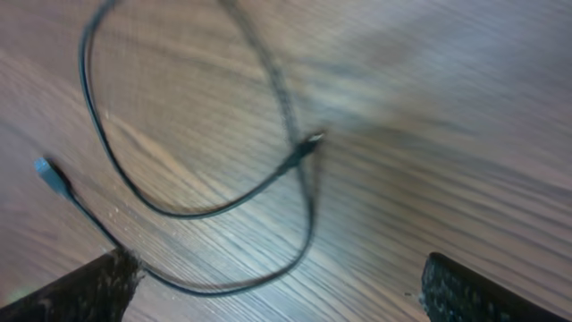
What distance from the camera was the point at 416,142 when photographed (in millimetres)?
175

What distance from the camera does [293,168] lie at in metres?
0.204

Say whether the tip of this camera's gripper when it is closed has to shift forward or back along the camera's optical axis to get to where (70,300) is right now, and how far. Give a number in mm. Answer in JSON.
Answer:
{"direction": "back", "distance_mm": 31}

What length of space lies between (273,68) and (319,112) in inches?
1.68

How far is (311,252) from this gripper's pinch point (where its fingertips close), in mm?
126

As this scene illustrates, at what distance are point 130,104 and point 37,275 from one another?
0.875 feet

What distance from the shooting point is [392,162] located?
0.596 ft

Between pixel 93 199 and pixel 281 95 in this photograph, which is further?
pixel 93 199

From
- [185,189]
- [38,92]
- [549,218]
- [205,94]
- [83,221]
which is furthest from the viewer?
[83,221]

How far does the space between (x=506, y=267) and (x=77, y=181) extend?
1.163 feet

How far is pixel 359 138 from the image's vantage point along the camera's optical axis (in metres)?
0.185

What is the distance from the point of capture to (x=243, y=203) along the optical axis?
0.224m

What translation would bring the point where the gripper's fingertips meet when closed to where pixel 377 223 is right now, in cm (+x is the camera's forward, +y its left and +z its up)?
(9.9, -6.3, -0.8)

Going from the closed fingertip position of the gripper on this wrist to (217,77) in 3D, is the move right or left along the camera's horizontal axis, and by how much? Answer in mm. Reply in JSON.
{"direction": "left", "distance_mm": 47}

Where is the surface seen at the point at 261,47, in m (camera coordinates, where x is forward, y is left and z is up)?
(0.192, 0.014, 0.074)

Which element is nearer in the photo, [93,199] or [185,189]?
[185,189]

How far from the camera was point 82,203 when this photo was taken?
0.284 meters

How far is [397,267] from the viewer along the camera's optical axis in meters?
0.196

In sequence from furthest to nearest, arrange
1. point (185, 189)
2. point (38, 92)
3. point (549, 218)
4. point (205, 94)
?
point (38, 92) > point (185, 189) > point (205, 94) > point (549, 218)

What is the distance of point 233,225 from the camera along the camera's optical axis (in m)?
0.231

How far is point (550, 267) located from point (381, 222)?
9.6cm

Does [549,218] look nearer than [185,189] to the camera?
Yes

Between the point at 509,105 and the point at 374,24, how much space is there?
87 millimetres

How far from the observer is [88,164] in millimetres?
269

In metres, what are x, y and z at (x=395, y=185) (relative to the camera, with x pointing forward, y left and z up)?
(0.184, -0.071, -0.017)

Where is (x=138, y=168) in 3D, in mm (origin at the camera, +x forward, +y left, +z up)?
(250, 126, -8)

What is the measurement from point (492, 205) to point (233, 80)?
181mm
